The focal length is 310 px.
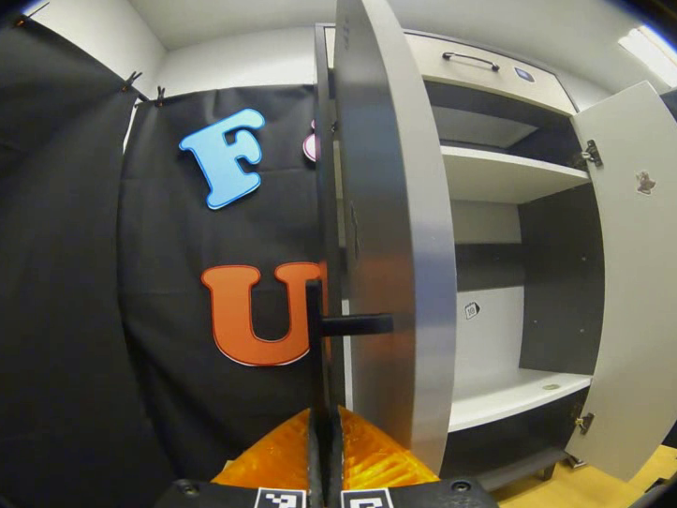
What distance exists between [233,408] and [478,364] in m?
0.612

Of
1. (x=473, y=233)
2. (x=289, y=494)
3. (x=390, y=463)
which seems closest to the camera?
(x=289, y=494)

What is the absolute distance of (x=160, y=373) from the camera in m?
0.605

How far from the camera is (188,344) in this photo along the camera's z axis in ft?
2.082

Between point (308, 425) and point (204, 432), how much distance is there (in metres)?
0.751

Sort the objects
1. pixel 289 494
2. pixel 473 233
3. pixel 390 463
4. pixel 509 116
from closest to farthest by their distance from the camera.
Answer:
pixel 289 494 → pixel 390 463 → pixel 509 116 → pixel 473 233

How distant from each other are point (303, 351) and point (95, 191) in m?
0.698

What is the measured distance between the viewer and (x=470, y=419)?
0.333 meters

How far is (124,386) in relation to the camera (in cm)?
50.9

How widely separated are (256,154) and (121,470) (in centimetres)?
100.5

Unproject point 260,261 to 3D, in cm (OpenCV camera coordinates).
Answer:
(-18.6, 2.0, 70.2)

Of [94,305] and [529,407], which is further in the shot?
[94,305]

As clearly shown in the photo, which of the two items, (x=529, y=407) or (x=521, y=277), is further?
(x=521, y=277)

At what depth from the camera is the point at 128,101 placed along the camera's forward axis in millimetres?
609

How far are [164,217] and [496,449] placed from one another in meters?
0.983

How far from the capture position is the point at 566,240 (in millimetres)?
461

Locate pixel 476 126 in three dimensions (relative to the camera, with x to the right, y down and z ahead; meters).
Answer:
(0.278, -0.301, 0.514)

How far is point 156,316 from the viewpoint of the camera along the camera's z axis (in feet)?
2.049

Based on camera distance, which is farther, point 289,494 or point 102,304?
point 102,304

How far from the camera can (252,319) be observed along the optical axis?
0.678 metres

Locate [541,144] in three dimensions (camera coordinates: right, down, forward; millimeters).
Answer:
(421, -270, 483)

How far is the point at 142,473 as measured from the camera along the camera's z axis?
0.438 meters

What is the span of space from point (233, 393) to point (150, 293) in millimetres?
352
